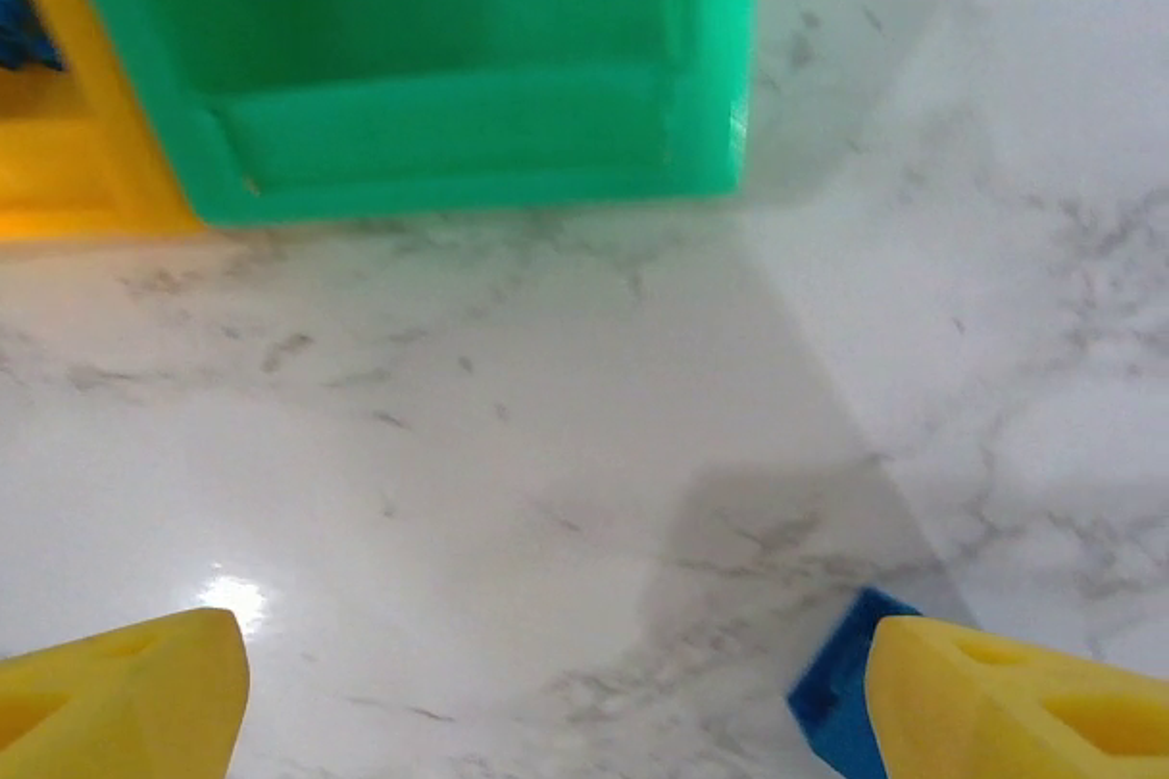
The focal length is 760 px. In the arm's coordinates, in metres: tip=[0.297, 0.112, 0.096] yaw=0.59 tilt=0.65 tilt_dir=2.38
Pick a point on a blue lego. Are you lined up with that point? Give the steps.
Blue lego: pixel (829, 697)
Going straight down, the gripper lands at: (619, 591)
Gap right in the image ≈ 0.044 m
Gap up in the image ≈ -0.020 m
Image right, in the arm's axes = (cos(yaw), sin(yaw)) = (cos(0.59), sin(0.59)) = (0.831, 0.556)
Image up, in the arm's axes = (-sin(yaw), cos(yaw)) = (-0.556, 0.831)
Move = gap right × image right + gap up × image up = 0.044 × (0.831, 0.556) + (-0.020) × (-0.556, 0.831) = (0.048, 0.008) m
Target = tip + move = (0.297, 0.112) + (0.048, 0.008) = (0.345, 0.120) m
Distance to move = √(0.048² + 0.008²) = 0.049 m
Lined up (within 0.02 m)? 0.049 ≥ 0.02, so no
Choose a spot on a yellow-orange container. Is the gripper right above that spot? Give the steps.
Yellow-orange container: pixel (47, 154)
Going straight down, the gripper lands at: (619, 591)
Gap right in the image ≈ -0.118 m
Gap up in the image ≈ 0.093 m
Image right, in the arm's axes = (cos(yaw), sin(yaw)) = (cos(0.59), sin(0.59)) = (0.831, 0.556)
Image up, in the arm's axes = (-sin(yaw), cos(yaw)) = (-0.556, 0.831)
Move = gap right × image right + gap up × image up = -0.118 × (0.831, 0.556) + 0.093 × (-0.556, 0.831) = (-0.150, 0.012) m
Target = tip + move = (0.297, 0.112) + (-0.150, 0.012) = (0.147, 0.124) m
Distance to move = √((-0.150)² + 0.012²) = 0.150 m
Lined up (within 0.02 m)? 0.150 ≥ 0.02, so no
